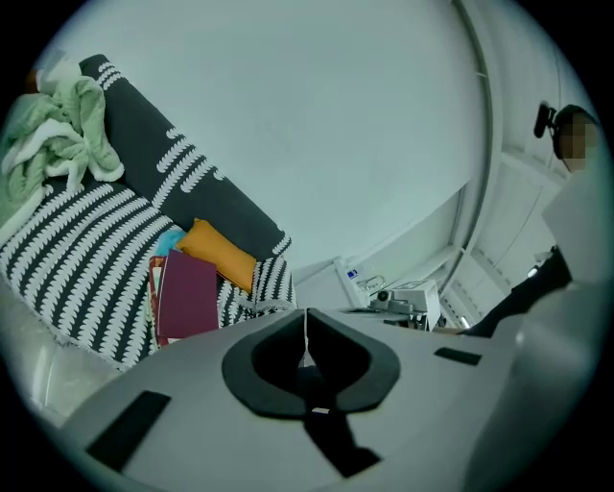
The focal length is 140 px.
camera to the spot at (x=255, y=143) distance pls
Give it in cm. Around 52.8 centimetres.
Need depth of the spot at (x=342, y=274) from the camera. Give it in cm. That's 100.9 centimetres.
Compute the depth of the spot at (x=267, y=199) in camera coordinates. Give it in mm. I'd say 686 millimetres.
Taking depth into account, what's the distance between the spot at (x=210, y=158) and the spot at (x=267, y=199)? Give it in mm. 321 millimetres
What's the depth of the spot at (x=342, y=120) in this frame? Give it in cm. The depth is 53.7 centimetres.
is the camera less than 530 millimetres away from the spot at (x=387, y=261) no
